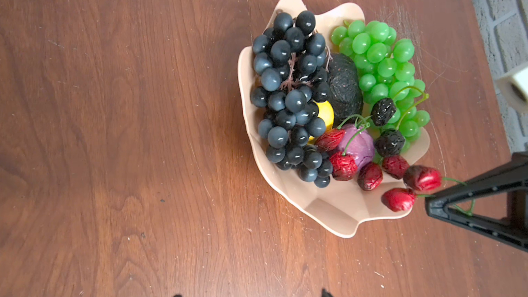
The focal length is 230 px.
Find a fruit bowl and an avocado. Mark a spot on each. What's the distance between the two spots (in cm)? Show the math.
Fruit bowl: at (339, 206), depth ≈ 25.8 cm
Avocado: at (346, 100), depth ≈ 26.5 cm
Gap across the image ≈ 11.3 cm
Depth gap = 26.5 − 25.8 = 0.7 cm
Distance = √(gap across the image² + depth gap²) = √(11.3² + 0.7²) = 11.3 cm
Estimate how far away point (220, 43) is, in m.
0.282
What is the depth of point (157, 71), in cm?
24.9
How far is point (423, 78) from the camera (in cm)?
42.9
